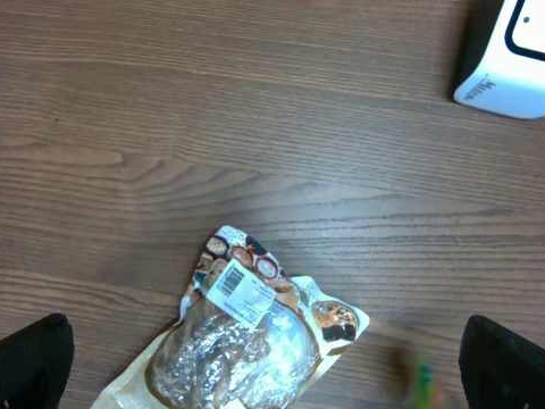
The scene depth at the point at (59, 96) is 35.1 cm.
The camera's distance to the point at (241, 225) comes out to 34.6 cm.
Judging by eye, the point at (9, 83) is 35.0 cm from the camera.
